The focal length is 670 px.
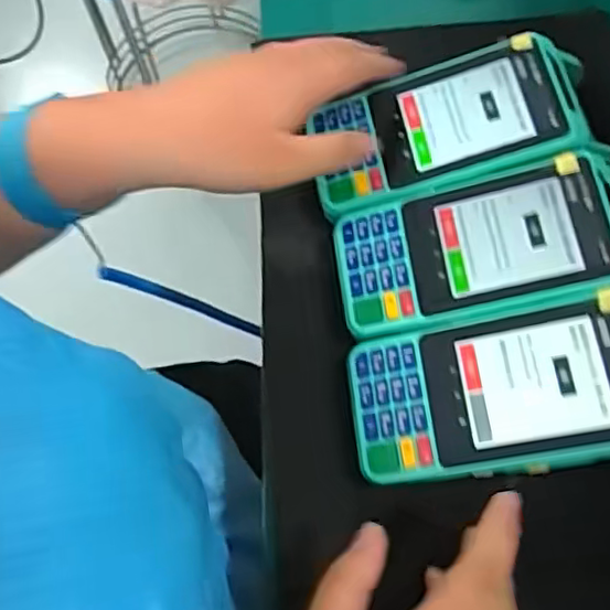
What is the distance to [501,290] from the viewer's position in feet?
1.093

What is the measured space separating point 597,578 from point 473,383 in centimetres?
10.4

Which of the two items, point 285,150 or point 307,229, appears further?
point 307,229

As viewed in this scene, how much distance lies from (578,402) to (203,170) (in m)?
0.207

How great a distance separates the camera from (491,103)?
0.365 m

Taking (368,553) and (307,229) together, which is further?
(307,229)

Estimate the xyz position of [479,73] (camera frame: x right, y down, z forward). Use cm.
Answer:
(10.0, -13.2, 37.3)

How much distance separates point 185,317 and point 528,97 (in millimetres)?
374

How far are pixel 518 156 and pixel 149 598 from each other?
273mm

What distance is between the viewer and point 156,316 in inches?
23.65

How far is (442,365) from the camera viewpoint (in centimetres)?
33.6

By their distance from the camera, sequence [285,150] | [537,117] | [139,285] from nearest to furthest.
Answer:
[285,150], [537,117], [139,285]

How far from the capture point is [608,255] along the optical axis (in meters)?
0.319

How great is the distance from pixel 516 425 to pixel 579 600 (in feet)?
0.281

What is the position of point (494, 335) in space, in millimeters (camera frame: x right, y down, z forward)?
(95, 15, 331)

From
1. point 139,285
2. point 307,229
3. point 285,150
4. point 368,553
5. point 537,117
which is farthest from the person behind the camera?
point 139,285

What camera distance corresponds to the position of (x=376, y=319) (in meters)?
0.353

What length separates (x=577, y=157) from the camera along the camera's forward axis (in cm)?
33.9

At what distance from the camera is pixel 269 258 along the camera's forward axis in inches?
15.69

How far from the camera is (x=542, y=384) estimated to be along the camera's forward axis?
0.317 metres

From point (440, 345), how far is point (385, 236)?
68 millimetres

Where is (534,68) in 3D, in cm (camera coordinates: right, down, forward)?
(12.8, -13.2, 36.2)

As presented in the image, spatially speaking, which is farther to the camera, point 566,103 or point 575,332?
point 566,103
